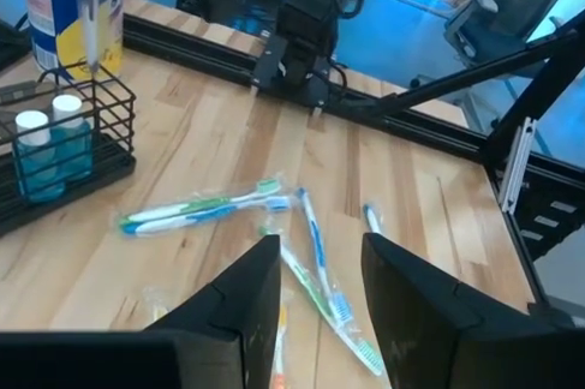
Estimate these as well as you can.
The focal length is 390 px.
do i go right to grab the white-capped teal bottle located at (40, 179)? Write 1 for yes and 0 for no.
0

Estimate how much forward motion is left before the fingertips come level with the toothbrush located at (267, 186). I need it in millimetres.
Around 340 mm to go.

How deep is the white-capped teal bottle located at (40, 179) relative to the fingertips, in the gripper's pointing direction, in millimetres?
225 mm more.

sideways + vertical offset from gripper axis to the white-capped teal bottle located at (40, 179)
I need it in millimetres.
Go 233 mm left and 65 mm down.

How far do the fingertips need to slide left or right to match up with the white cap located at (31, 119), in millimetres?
That's 219 mm left.

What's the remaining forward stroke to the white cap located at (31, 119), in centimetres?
21.1 cm along the approach axis.

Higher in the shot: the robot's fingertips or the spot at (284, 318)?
In the shot, the robot's fingertips appear higher than the spot at (284, 318).

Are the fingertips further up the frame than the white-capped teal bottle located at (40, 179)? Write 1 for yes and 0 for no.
0.

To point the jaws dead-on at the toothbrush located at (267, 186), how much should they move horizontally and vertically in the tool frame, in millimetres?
Move the gripper 38 mm left and 116 mm down.

